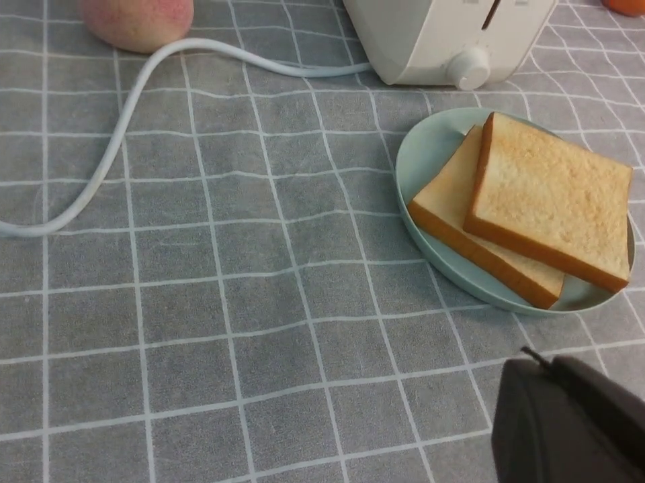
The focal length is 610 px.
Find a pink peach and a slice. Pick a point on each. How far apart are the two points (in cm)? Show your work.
Pink peach: pixel (138, 25), depth ≈ 40.0 cm
Slice: pixel (551, 196), depth ≈ 40.9 cm
Gap across the image ≈ 29.6 cm
Depth gap = 40.9 − 40.0 = 0.9 cm
Straight-line distance = √(gap across the image² + depth gap²) = √(29.6² + 0.9²) = 29.6 cm
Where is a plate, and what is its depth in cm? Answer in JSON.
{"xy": [431, 141], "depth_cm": 44.3}
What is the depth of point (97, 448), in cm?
28.2
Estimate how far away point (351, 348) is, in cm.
34.7
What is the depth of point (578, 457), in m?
0.09
